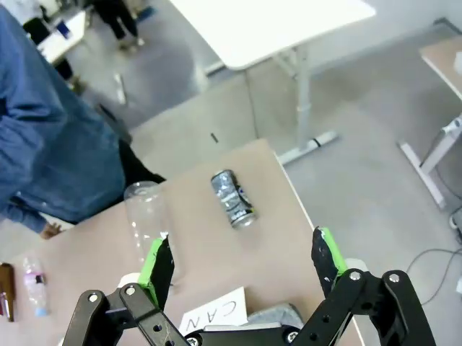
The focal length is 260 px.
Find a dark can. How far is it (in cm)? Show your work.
Pixel: (240, 210)
Opposite edges: (219, 171), (246, 225)
Apparent size = √((246 - 219)² + (225 - 171)²) = 60 px
Physical size ≈ 11.6 cm
Distance from the camera = focal length × physical size / apparent size = 260 × 11.6 / 60 = 50.3 cm
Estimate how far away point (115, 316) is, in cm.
9.3
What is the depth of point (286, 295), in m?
0.439
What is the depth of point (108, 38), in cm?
258.8
